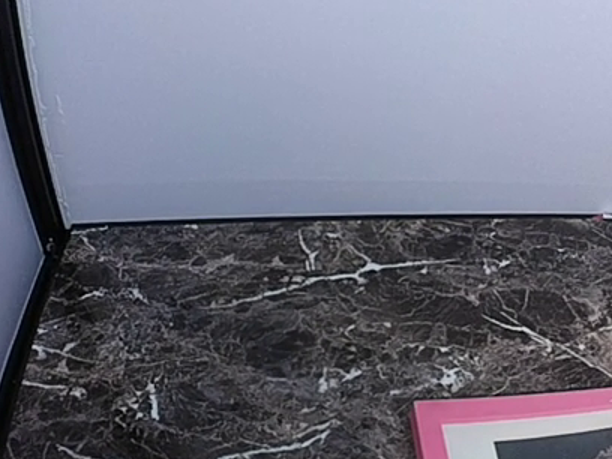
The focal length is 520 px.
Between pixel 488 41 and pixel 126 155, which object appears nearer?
pixel 488 41

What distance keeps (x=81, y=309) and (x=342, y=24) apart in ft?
1.32

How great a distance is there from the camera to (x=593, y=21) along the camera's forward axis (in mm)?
524

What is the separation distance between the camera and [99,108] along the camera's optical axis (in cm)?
54.3

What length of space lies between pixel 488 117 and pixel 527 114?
0.180 feet

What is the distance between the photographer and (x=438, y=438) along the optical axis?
0.38m

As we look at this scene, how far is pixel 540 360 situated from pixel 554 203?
1.007ft

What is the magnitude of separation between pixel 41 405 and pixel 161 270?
0.20 m

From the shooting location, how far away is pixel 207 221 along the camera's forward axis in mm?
618

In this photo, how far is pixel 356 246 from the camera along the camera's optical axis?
0.59 meters

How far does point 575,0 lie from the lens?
50.8cm

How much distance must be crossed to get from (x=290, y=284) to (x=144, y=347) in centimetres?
16.4

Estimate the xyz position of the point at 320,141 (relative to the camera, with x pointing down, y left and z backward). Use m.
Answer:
(-0.102, -0.016, -0.597)

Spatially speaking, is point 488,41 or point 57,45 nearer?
point 57,45

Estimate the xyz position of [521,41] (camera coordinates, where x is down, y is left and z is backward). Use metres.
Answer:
(-0.222, -0.248, -0.537)

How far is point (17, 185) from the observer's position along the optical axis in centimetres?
54.1

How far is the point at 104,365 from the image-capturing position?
0.44m

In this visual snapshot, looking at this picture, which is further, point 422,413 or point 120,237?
point 120,237

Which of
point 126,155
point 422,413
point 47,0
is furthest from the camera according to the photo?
point 126,155

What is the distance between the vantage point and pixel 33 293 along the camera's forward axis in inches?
21.80

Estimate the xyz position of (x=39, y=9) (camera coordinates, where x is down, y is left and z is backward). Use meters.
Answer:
(-0.235, 0.283, -0.465)

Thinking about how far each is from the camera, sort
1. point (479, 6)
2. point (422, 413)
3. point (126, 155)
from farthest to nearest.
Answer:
1. point (126, 155)
2. point (479, 6)
3. point (422, 413)

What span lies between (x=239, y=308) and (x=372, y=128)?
0.26m
